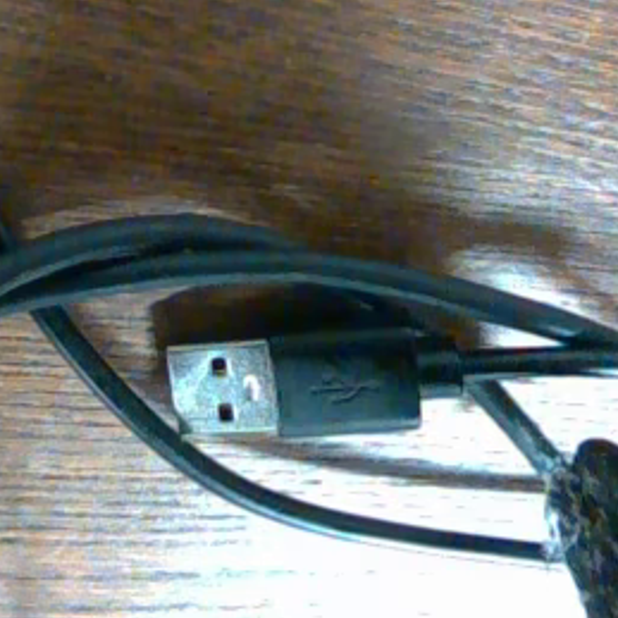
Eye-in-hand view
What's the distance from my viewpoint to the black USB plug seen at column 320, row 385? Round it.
Roughly 9 centimetres.

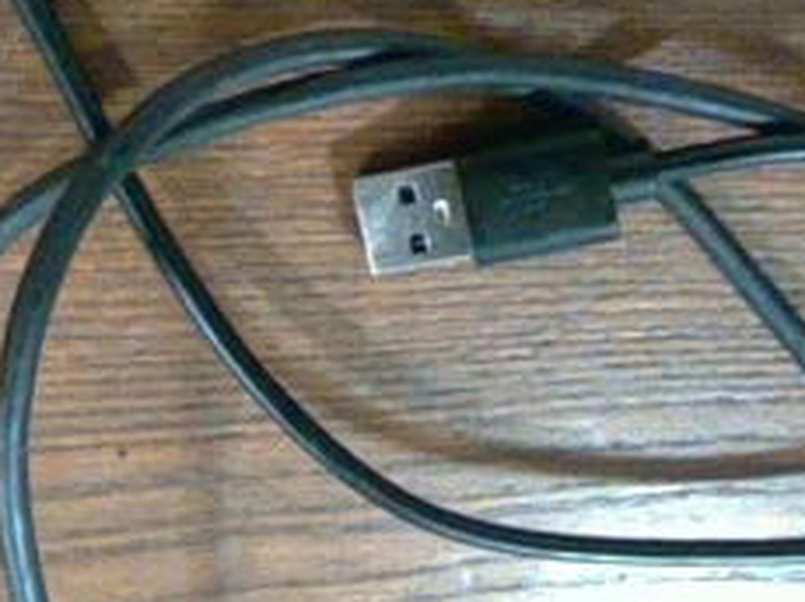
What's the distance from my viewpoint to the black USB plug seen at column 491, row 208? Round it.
Roughly 13 centimetres.

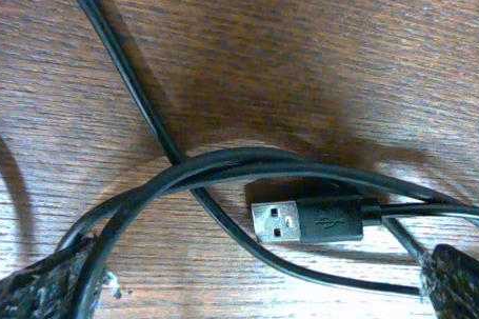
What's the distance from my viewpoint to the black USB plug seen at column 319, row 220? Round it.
Roughly 10 centimetres.

